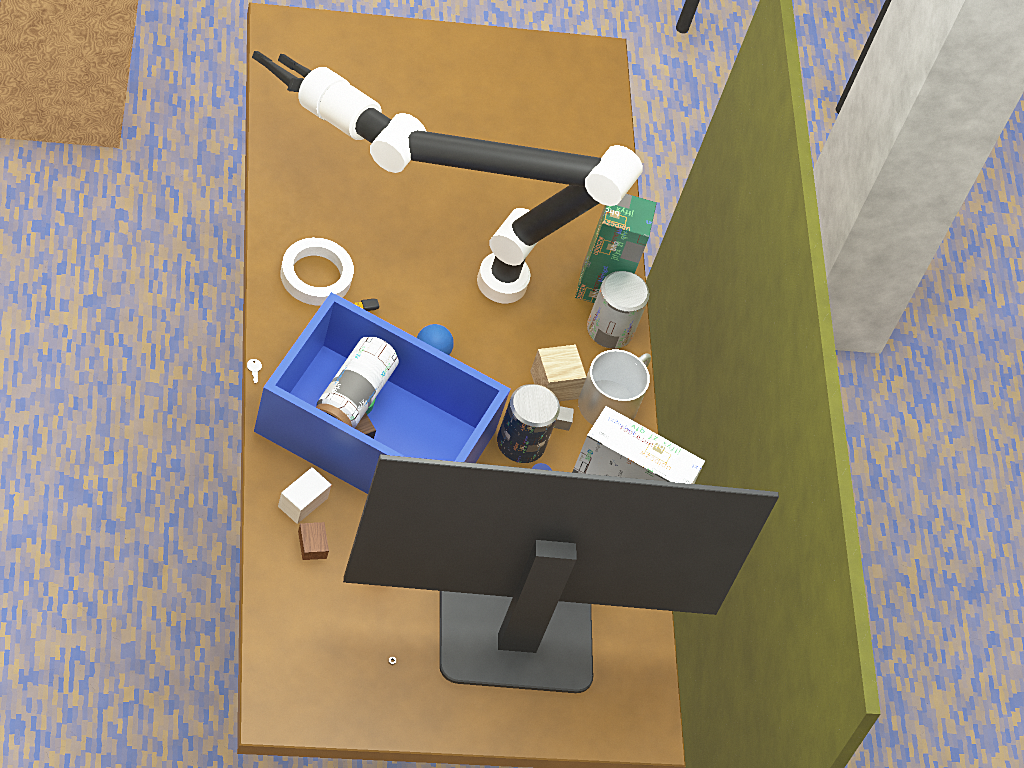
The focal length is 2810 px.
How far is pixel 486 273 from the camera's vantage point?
429.1 centimetres

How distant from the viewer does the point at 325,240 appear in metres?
4.279

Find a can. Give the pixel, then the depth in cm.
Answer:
(528, 423), 406.8 cm

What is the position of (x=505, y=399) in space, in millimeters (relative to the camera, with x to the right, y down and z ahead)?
(-9, 23, 4087)

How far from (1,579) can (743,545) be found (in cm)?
167.7

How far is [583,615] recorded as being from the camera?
4.025 metres

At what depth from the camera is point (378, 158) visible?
4.077 metres

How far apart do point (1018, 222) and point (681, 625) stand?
148.2cm

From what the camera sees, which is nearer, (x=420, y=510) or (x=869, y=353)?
(x=420, y=510)

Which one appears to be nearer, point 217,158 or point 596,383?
point 596,383

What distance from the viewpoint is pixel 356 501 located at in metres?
4.067

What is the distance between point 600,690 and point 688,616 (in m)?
0.817

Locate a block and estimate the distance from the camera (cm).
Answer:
[304, 495], 400.7 cm

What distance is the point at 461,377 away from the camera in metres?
4.094

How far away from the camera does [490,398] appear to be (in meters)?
4.099

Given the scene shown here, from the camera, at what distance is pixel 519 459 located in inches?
163.16

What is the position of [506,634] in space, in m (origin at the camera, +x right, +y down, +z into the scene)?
(-0.008, 0.350, 3.929)

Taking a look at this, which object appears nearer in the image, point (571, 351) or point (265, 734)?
point (265, 734)

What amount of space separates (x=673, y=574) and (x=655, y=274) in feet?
4.667
